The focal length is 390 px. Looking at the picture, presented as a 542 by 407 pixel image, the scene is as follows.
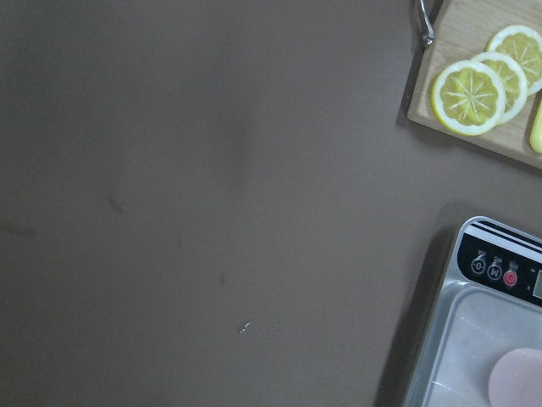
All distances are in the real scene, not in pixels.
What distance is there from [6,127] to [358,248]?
0.914ft

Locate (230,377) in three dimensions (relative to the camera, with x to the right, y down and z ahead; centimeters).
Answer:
(-3.1, 13.1, 29.9)

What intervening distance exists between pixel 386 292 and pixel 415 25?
0.732 feet

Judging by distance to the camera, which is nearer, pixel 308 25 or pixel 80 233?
pixel 80 233

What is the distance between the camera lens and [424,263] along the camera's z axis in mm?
323

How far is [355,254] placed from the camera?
0.316 metres

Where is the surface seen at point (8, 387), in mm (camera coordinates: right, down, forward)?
(-187, 129, 278)

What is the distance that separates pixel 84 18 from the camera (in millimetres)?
293

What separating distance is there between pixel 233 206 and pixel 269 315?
0.088m

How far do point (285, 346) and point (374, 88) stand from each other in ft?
0.716

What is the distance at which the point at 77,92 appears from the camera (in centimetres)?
29.1

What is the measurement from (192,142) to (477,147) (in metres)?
0.237

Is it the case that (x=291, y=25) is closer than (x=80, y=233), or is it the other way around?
(x=80, y=233)

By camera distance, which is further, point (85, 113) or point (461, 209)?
point (461, 209)

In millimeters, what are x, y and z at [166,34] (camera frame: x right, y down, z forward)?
(-80, -131, 301)

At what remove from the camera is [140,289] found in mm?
292

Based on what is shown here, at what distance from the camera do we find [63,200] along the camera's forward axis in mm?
287

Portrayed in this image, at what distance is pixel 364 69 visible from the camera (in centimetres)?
32.2

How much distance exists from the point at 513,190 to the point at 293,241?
19.6 centimetres

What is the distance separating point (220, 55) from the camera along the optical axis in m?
0.306

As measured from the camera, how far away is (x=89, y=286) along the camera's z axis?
288mm
